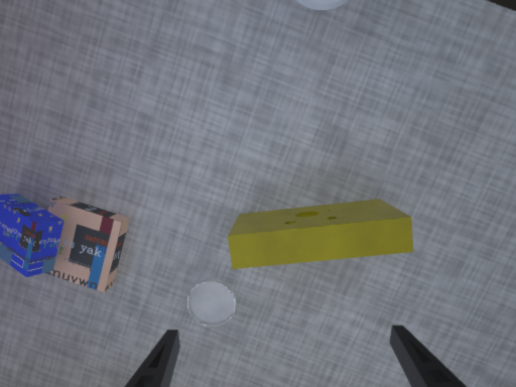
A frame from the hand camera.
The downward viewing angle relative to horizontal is 80°.
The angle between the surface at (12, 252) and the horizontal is 22°.
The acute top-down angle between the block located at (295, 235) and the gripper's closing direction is 6°.
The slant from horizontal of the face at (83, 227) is 0°.
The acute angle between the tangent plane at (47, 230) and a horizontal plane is 68°.
